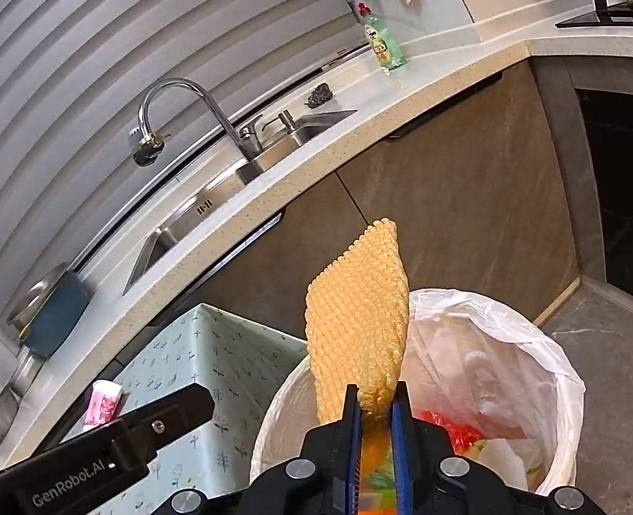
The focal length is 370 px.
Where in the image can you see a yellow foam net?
[359,310]

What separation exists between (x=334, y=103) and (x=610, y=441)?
110.5 cm

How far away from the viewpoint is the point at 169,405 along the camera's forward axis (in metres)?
0.137

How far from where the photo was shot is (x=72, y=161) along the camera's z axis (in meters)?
0.952

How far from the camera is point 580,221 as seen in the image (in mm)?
802

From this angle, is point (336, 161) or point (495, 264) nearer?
point (336, 161)

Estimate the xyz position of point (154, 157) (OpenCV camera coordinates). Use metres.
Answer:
(-0.381, -0.238, 0.787)

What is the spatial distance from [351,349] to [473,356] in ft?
0.644

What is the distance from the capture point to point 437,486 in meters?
0.067

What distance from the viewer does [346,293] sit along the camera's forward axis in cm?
18.1

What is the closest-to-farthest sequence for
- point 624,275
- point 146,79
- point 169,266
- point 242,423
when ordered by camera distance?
point 242,423 < point 169,266 < point 624,275 < point 146,79

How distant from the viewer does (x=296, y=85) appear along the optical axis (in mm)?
1109

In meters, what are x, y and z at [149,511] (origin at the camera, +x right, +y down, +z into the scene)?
(-0.172, 0.229, 0.266)

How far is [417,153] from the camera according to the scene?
0.633 metres

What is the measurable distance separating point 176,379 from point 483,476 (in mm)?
420

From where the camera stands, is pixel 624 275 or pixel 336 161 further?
pixel 624 275

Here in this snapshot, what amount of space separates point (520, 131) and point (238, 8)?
2.942 feet

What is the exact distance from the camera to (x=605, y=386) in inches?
27.09
